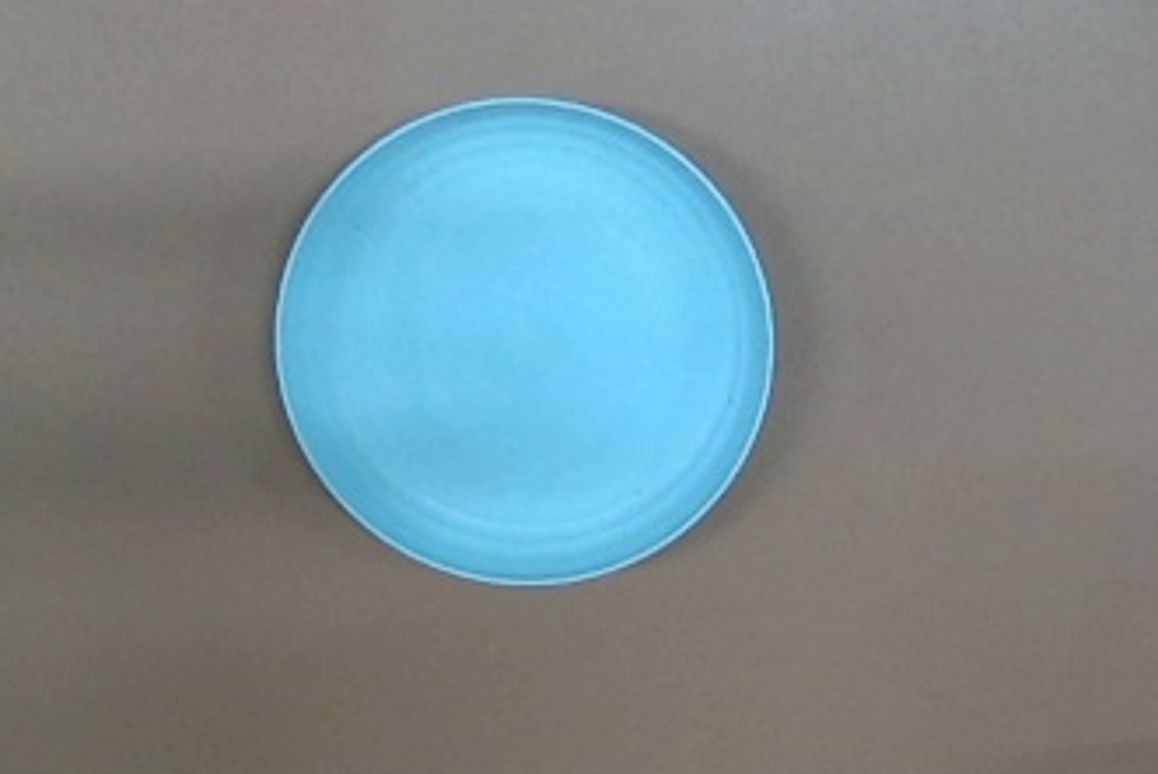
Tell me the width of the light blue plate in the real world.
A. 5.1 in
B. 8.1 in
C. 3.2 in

B

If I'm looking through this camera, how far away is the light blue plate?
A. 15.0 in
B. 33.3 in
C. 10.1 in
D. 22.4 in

D

